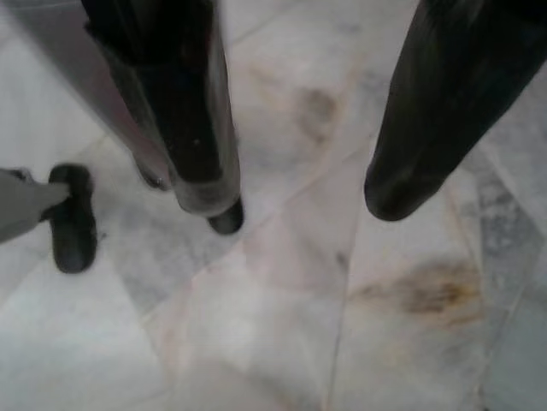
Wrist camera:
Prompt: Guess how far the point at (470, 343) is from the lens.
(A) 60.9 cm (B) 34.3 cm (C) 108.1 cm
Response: (A)

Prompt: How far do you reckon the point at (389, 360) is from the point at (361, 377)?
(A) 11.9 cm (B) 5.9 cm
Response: (B)

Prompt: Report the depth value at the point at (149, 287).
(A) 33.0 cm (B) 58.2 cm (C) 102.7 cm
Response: (B)

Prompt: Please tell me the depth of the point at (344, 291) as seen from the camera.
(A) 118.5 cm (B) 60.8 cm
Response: (B)

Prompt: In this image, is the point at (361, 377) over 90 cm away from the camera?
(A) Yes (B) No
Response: (B)

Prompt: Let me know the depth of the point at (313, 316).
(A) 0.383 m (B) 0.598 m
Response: (B)

